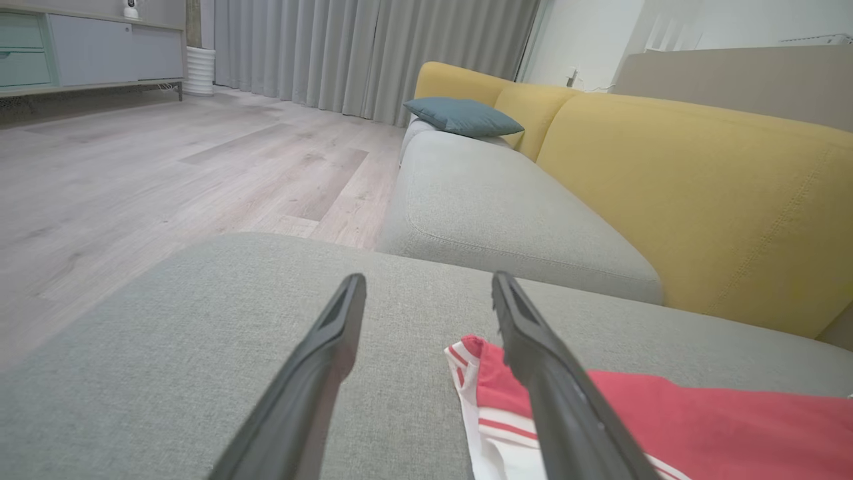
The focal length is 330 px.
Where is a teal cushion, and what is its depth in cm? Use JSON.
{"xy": [457, 115], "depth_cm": 155.5}
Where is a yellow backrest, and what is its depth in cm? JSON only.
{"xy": [718, 184], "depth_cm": 61.4}
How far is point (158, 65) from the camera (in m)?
2.06
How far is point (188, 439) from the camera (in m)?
0.17
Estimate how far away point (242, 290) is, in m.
0.29
